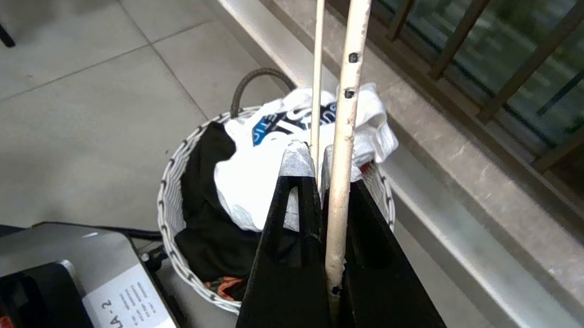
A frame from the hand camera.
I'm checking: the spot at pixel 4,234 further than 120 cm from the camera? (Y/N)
N

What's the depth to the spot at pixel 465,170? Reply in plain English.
The depth is 71.3 cm.

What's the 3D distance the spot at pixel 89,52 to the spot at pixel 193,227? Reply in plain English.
Roughly 83.9 cm in a straight line.

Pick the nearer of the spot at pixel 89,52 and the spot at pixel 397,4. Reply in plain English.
The spot at pixel 397,4 is closest.

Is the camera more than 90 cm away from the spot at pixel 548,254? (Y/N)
N

